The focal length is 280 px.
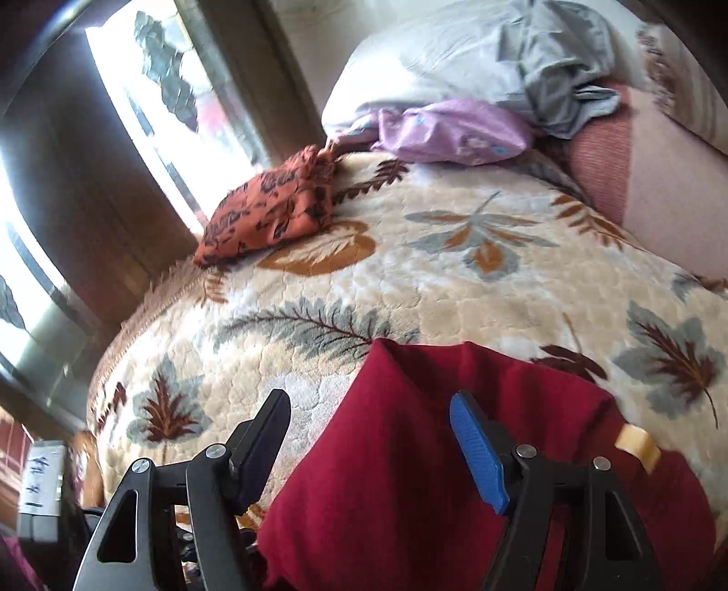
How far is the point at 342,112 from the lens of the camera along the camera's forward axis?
489 millimetres

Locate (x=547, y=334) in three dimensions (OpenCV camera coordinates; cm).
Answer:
(14.5, 0.9, 19.1)

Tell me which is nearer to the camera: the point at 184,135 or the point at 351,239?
the point at 351,239

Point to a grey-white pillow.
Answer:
(455,54)

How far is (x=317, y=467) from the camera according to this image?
0.144 m

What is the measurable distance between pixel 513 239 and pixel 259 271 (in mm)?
323

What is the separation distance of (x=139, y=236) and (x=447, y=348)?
0.876m

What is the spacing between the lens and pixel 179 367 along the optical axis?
0.286m

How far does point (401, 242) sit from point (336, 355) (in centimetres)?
15.2

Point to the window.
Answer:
[150,113]

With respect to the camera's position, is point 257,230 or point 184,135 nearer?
point 257,230

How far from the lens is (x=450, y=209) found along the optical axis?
320 millimetres

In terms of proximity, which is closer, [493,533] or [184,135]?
[493,533]

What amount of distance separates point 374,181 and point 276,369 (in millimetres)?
336

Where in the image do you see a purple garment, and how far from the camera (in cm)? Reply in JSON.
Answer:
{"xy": [455, 132], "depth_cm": 28.6}

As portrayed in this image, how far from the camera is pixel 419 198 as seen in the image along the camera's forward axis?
0.349m

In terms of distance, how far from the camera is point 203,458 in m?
0.067

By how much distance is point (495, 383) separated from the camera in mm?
172

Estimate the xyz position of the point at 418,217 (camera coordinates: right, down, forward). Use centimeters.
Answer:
(6.6, -13.2, 32.9)

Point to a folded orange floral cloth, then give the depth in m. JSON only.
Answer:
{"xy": [272, 213], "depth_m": 0.360}

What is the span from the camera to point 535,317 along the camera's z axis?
0.669 feet
